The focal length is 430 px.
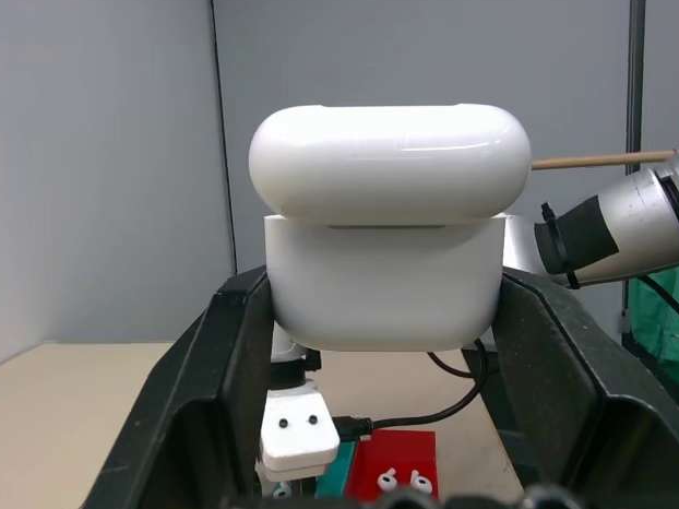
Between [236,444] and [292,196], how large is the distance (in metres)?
0.041

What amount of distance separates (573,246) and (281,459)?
0.757 ft

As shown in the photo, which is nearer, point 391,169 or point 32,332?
point 391,169

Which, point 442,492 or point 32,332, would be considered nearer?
point 442,492

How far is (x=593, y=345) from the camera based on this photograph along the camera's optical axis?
6.4 cm

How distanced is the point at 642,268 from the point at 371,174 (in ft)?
0.906

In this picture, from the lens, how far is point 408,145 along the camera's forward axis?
2.81 inches

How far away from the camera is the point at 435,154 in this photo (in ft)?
0.233

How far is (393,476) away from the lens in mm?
364

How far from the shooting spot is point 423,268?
8.7 centimetres

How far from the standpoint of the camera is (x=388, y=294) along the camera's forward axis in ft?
0.293

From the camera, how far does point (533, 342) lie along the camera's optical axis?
7.5 cm

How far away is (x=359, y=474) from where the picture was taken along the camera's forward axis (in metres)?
0.364

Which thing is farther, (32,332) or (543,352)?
(32,332)

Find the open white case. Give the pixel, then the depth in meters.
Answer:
(386,249), 0.087 meters

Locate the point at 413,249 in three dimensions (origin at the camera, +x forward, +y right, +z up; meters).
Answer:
(0.087, 0.015, 0.001)

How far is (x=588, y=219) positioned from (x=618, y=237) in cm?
2.1

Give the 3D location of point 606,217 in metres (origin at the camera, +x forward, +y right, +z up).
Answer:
(0.273, 0.171, 0.024)
